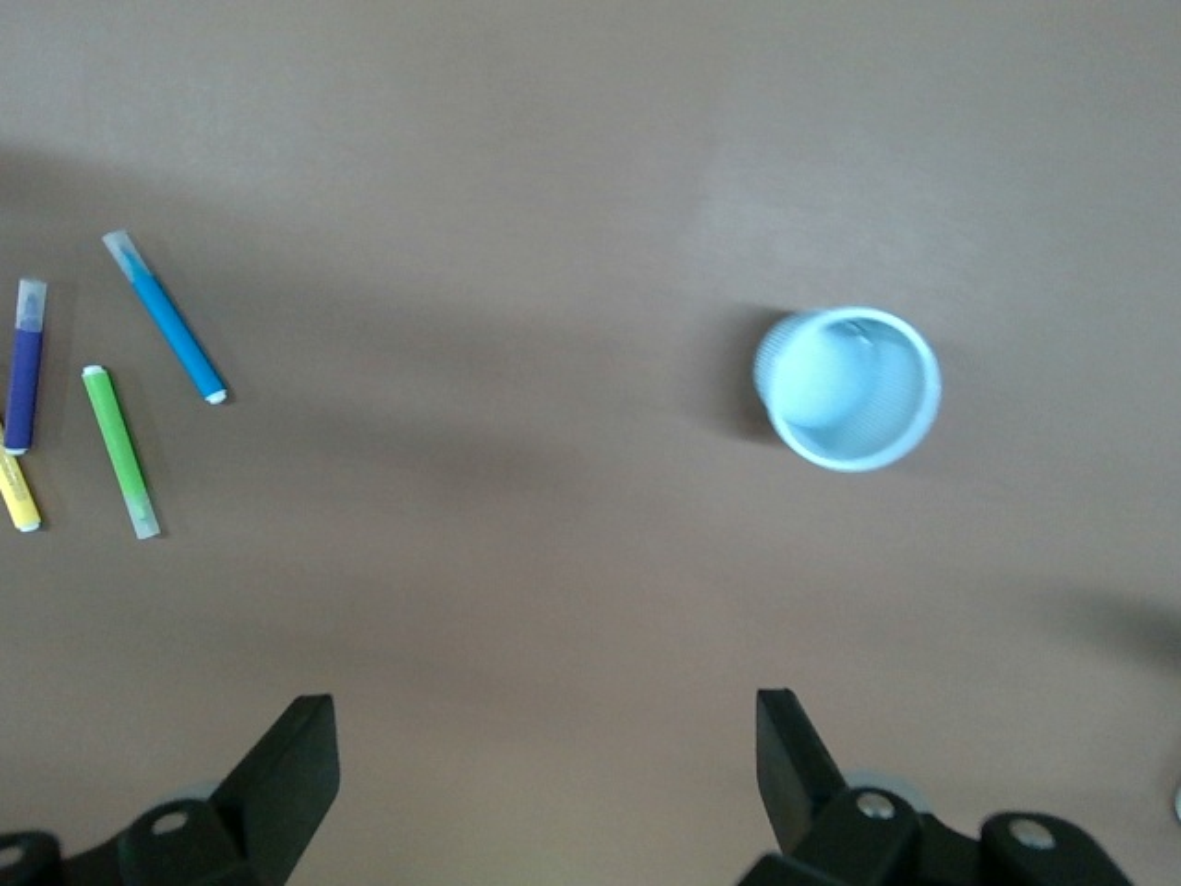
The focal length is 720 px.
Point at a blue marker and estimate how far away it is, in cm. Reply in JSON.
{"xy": [167, 318], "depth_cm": 48.7}
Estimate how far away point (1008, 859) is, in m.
0.091
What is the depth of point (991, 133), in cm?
43.5
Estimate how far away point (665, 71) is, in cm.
44.2
